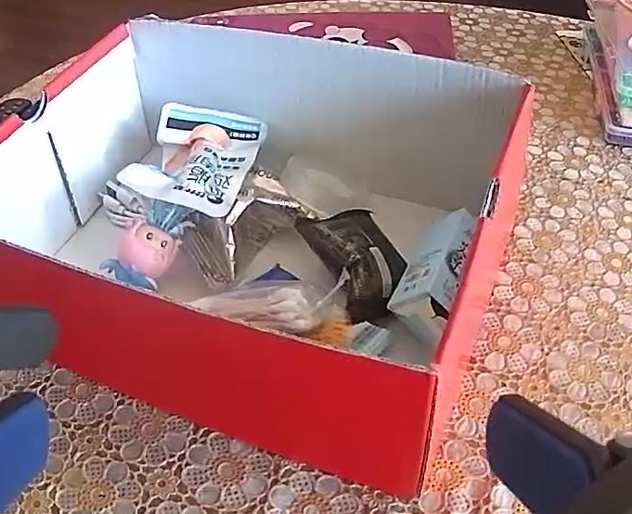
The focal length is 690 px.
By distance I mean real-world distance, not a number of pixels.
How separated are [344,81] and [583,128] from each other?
0.729 ft

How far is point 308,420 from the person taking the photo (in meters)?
0.292

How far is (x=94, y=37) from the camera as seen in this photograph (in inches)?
70.67

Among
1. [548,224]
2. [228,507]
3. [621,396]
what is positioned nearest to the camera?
[228,507]

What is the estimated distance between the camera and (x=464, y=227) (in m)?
0.385

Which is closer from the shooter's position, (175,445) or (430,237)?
(175,445)

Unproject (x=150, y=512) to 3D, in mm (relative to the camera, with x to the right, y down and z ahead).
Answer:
(-79, 126, 316)

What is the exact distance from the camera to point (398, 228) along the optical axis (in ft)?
1.453

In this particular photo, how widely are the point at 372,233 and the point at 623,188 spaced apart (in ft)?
0.671

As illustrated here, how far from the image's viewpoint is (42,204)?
418mm

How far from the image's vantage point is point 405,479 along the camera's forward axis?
299mm

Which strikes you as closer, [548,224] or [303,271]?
[303,271]

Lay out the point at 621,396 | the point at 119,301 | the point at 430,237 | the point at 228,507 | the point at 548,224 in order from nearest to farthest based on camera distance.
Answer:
the point at 119,301, the point at 228,507, the point at 621,396, the point at 430,237, the point at 548,224

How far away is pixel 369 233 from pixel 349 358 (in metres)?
0.165

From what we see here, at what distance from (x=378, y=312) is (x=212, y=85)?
0.652 ft

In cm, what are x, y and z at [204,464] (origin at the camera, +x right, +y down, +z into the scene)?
(-5.5, 10.4, 33.4)

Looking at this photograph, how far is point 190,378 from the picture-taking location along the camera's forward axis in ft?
1.016

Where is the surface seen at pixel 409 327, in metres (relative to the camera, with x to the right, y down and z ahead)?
(0.052, 0.039, 0.378)

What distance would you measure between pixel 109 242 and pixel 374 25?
1.057 ft

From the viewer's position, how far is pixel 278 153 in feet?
1.568

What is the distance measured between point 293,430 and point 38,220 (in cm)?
22.7

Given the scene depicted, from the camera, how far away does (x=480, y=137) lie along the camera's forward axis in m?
0.404

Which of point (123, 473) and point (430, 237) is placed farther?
point (430, 237)
